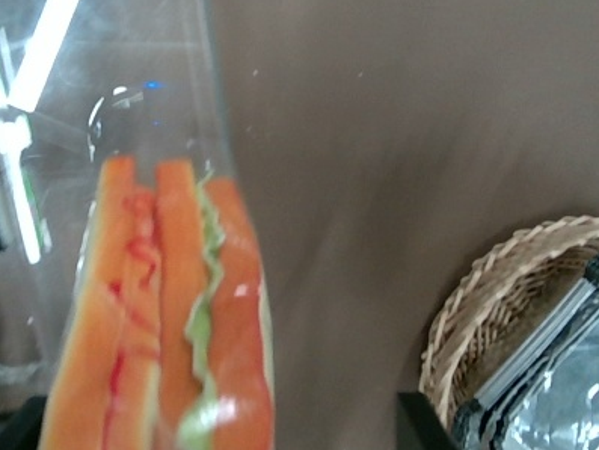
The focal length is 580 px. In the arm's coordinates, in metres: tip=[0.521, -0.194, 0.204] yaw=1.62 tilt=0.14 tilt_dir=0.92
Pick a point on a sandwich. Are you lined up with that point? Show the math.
Sandwich: pixel (166, 352)
Where the gripper would land: (234, 399)
Gap right in the picture ~ -0.015 m
Gap up in the picture ~ 0.022 m
Picture right, in the arm's axes = (cos(yaw), sin(yaw)) = (cos(1.62), sin(1.62)) = (-0.049, 0.999)
Picture up, in the arm's axes = (-sin(yaw), cos(yaw)) = (-0.999, -0.049)
Move = gap right * picture right + gap up * picture up = -0.015 * (-0.049, 0.999) + 0.022 * (-0.999, -0.049) = (-0.021, -0.016) m
Goal = tip + move = (0.521, -0.194) + (-0.021, -0.016) = (0.500, -0.210) m
Distance to move = sqrt((-0.021)**2 + (-0.016)**2) = 0.026 m
Lined up (within 0.02 m)? 0.026 >= 0.02, so no
